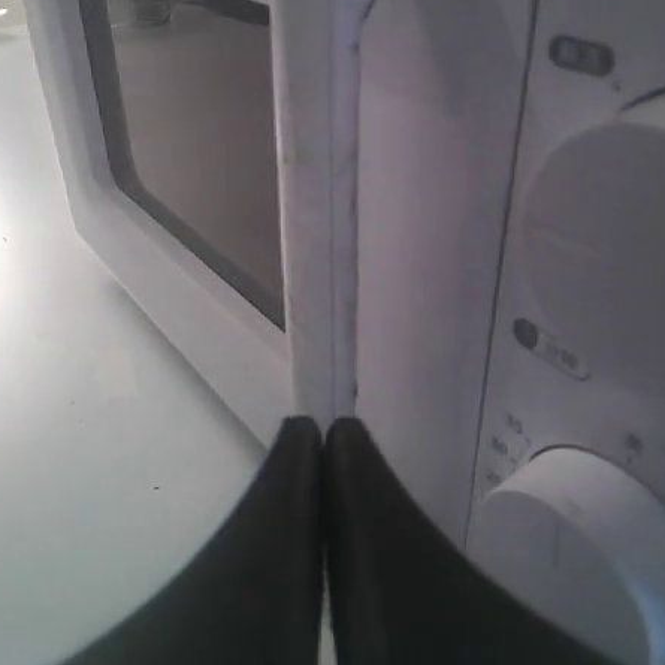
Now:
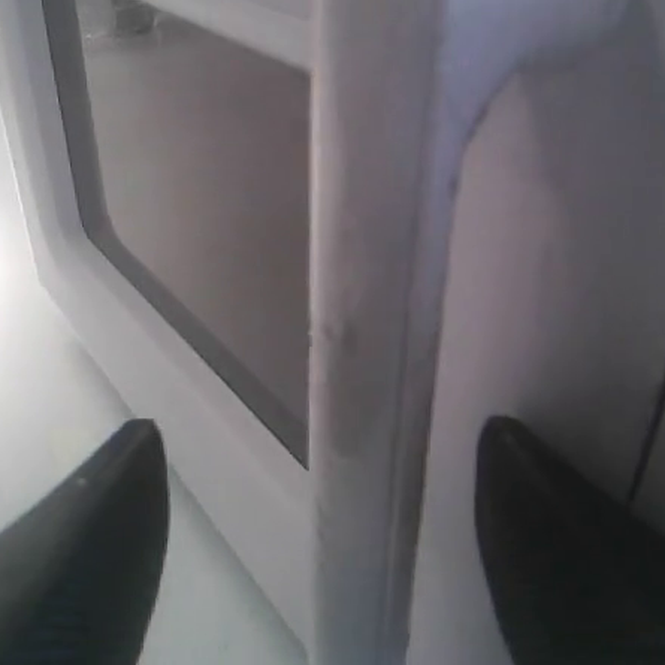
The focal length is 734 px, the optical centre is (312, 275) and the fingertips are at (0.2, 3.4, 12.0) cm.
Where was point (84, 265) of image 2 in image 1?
[115, 206]
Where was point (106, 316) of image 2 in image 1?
[136, 246]
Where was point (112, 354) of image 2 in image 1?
[141, 281]
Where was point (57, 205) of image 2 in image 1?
[90, 156]
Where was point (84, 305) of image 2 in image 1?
[116, 241]
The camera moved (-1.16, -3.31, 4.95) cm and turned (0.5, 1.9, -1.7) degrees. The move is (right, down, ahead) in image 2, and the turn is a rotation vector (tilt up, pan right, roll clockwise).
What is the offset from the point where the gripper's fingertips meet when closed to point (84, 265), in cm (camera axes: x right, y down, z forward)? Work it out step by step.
Match in image 1: (115, 206)
Lens distortion: small
With the camera's turn undone = (115, 206) rotated by (-0.5, -1.9, 1.7) degrees = (91, 206)
Disparity in y = 206 - 265 = -59 px
Pixels from centre = 206 - 275 = -69 px
Depth = (focal length · move down - pixels from centre · move ahead) / disparity = (734 · (-3.31) - (-69) · 4.95) / (-59) = (-2429.54 - (-341.55)) / (-59) = -2087.99 / (-59) = 35.4 cm
Right of the camera = (x - centre x) · depth / focal length = (84 - 312) · 35.4 / 734 = -11.0 cm
Down from the camera = (y - centre y) · depth / focal length = (265 - 275) · 35.4 / 734 = -0.5 cm
Offset = (right, down, depth) - fingertips = (-11.0, -0.5, 35.4) - (0.2, 3.4, 12.0) = (-11.2, -3.9, 23.4) cm
Is that point where the fingertips would close? no
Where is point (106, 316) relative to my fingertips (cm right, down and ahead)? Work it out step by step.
Match in image 1: (136, 246)
Lens distortion: small
With the camera's turn undone = (136, 246) rotated by (-0.5, -1.9, 1.7) degrees = (111, 247)
Disparity in y = 247 - 316 = -69 px
Pixels from centre = 247 - 275 = -28 px
Depth = (focal length · move down - pixels from centre · move ahead) / disparity = (734 · (-3.31) - (-28) · 4.95) / (-69) = (-2429.54 - (-138.6)) / (-69) = -2290.94 / (-69) = 33.2 cm
Right of the camera = (x - centre x) · depth / focal length = (106 - 312) · 33.2 / 734 = -9.3 cm
Down from the camera = (y - centre y) · depth / focal length = (316 - 275) · 33.2 / 734 = 1.9 cm
Offset = (right, down, depth) - fingertips = (-9.3, 1.9, 33.2) - (0.2, 3.4, 12.0) = (-9.5, -1.5, 21.2) cm
Is that point where the fingertips would close? no
